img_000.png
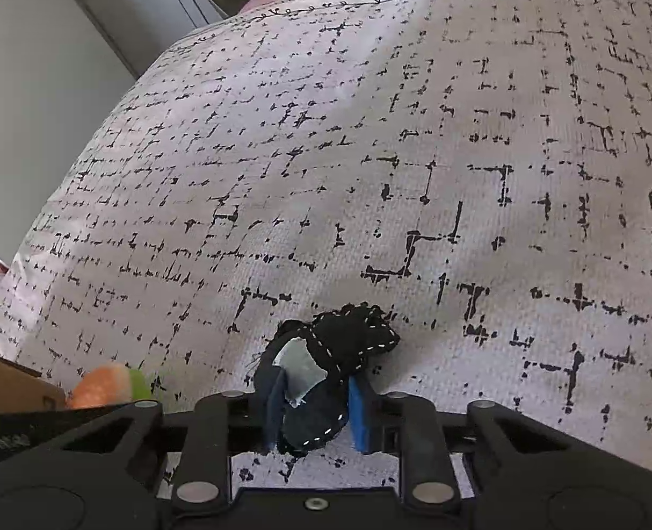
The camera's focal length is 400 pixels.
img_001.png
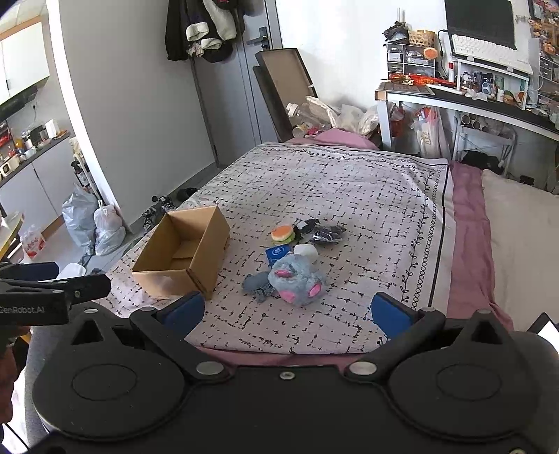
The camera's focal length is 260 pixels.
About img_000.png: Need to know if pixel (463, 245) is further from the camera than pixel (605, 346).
yes
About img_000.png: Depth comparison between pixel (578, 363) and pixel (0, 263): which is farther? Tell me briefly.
Pixel (0, 263).
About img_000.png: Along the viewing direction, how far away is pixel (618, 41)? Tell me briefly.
Around 20.8 cm.
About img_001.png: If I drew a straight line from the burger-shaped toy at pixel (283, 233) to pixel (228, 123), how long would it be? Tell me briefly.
About 154.8 cm apart.
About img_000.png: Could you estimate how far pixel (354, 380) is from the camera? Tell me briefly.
About 12.5 cm from the camera.
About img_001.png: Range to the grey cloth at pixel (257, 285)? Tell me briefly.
I'd say 48.2 cm.
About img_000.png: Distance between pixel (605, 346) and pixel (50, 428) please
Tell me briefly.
That's roughly 20.1 cm.
